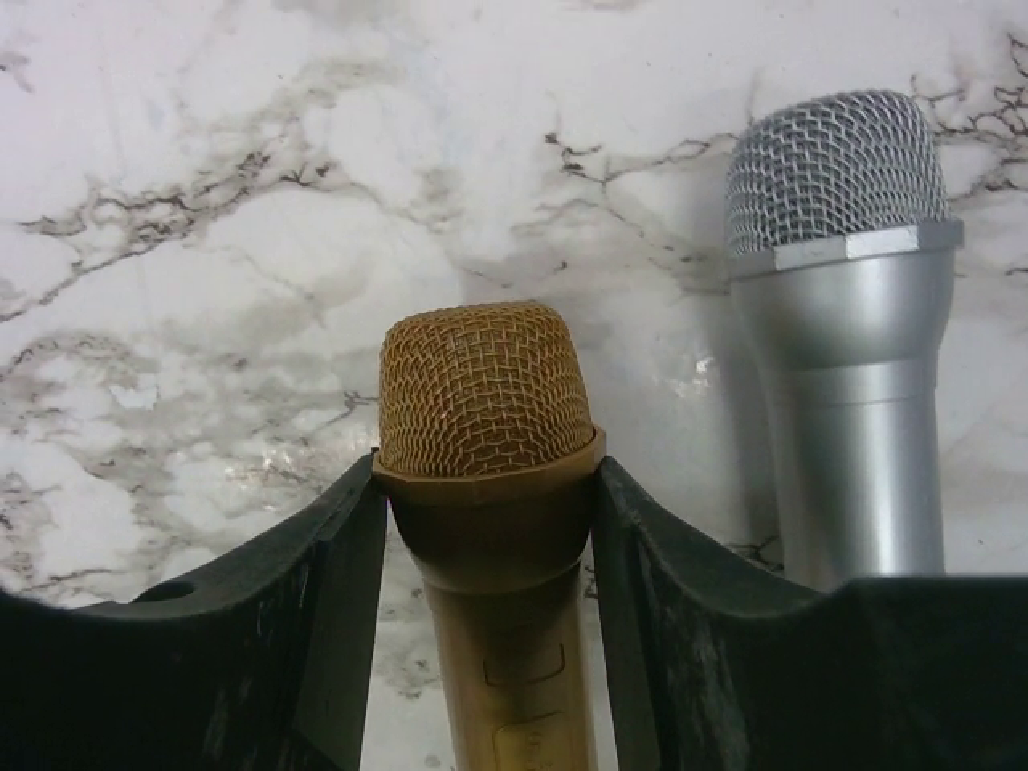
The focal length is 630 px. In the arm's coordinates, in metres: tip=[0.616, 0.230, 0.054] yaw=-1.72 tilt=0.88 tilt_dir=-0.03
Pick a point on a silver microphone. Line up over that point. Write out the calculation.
Silver microphone: at (844, 233)
Where the gripper would land: (492, 472)
Error right in the picture ≈ 0.073 m
Error up in the picture ≈ 0.049 m
Picture right, in the arm's axes = (cos(yaw), sin(yaw)) = (cos(-1.72), sin(-1.72)) = (-0.149, -0.989)
Picture up, in the arm's axes = (-sin(yaw), cos(yaw)) = (0.989, -0.149)
Move = error right × picture right + error up × picture up = 0.073 × (-0.149, -0.989) + 0.049 × (0.989, -0.149) = (0.038, -0.079) m
Target = tip + move = (0.616, 0.230) + (0.038, -0.079) = (0.654, 0.151) m
Length of the move = √(0.038² + (-0.079)²) = 0.088 m
Lined up already (within 0.02 m)? 0.088 ≥ 0.02, so no
